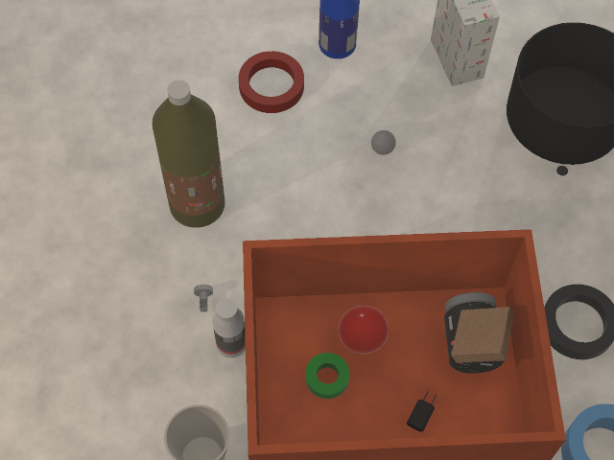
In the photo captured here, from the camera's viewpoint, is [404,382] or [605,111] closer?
[404,382]

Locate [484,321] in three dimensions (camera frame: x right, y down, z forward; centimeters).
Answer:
(24.5, 12.6, 150.5)

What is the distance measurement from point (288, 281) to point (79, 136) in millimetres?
449

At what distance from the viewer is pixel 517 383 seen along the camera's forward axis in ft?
5.210

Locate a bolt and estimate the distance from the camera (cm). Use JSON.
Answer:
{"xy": [203, 295], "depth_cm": 162.9}

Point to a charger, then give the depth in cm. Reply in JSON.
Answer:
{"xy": [420, 414], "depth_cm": 154.8}

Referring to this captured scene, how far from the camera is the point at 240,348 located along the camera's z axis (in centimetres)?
158.5

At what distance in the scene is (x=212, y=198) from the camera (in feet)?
5.404

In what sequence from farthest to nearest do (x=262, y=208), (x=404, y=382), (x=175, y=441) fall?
(x=262, y=208), (x=404, y=382), (x=175, y=441)

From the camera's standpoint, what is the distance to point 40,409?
1.566 m

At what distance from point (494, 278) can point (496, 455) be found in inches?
11.89

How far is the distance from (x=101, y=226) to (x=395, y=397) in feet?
1.729

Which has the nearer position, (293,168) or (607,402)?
(607,402)

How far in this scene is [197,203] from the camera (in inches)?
64.46

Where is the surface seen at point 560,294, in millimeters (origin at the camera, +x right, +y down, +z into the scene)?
(378, 96, 1631)

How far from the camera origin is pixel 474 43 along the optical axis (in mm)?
1740

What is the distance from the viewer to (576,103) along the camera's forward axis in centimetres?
181.5

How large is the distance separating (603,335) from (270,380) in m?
0.492

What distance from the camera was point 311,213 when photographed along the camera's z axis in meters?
1.719
